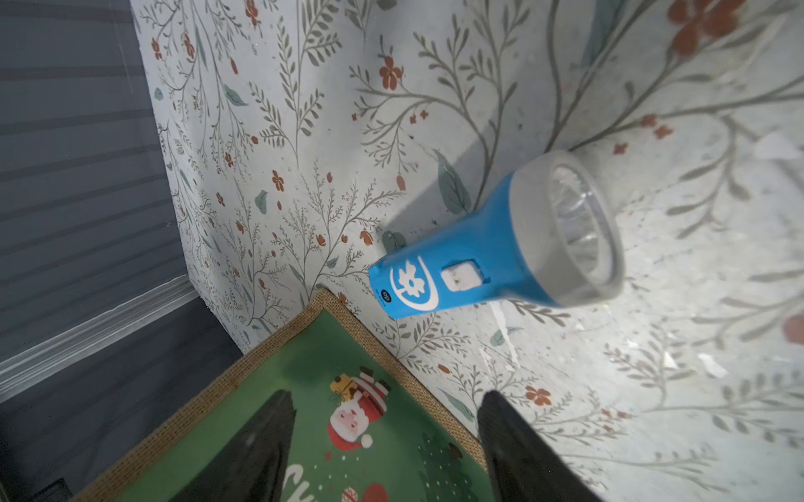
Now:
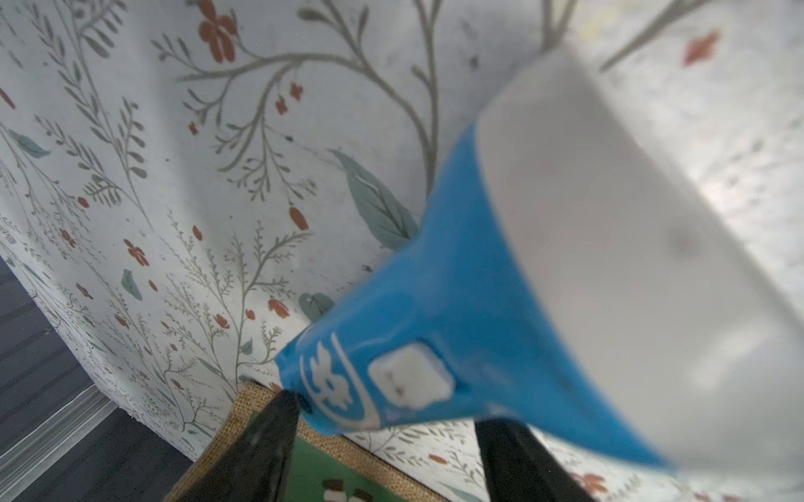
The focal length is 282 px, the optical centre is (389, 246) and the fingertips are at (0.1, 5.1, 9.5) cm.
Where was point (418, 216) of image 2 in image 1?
[473, 197]
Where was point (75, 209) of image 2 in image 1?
[245, 143]
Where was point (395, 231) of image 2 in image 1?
[457, 203]
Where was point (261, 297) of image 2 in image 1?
[357, 228]
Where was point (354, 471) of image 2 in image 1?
[382, 367]
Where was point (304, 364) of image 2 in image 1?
[394, 273]
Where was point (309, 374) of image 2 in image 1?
[397, 278]
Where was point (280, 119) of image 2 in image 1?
[409, 125]
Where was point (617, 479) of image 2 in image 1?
[557, 394]
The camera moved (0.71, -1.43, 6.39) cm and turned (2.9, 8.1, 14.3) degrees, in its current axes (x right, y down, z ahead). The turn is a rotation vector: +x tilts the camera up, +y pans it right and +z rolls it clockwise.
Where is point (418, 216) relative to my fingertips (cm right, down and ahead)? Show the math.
Match in image 1: (473, 197)
Lens distortion: small, but non-square pixels can throw off triangulation
Depth ≈ 7.6 cm
Right of the camera = (x - centre x) * depth / focal length = (418 - 389) * 7.6 / 282 = 0.8 cm
Down from the camera = (y - centre y) * depth / focal length = (216 - 246) * 7.6 / 282 = -0.8 cm
Offset = (right, down, depth) - fingertips = (0.8, -0.8, 7.6) - (0.1, 5.1, 9.5) = (0.7, -5.9, -1.9) cm
Between the fingers? no
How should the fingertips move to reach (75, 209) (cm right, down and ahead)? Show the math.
Match in image 1: (245, 143)
Lens distortion: small
Without the rotation = (245, 143) rotated by (-2.9, -8.1, -14.3) degrees = (172, 197)
Disparity in x = 172 - 75 = 97 px
Pixels from centre = 172 - 389 = -217 px
Depth = (focal length * move right - pixels from centre * move ahead) / disparity = (282 * 0.71 - (-217) * 6.39) / 97 = (200.22 - (-1386.63)) / 97 = 1586.85 / 97 = 16.4 cm
Right of the camera ≈ -18.3 cm
Down from the camera ≈ -2.0 cm
Offset = (right, down, depth) - fingertips = (-18.3, -2.0, 16.4) - (0.1, 5.1, 9.5) = (-18.4, -7.1, 6.9) cm
Between the fingers? no
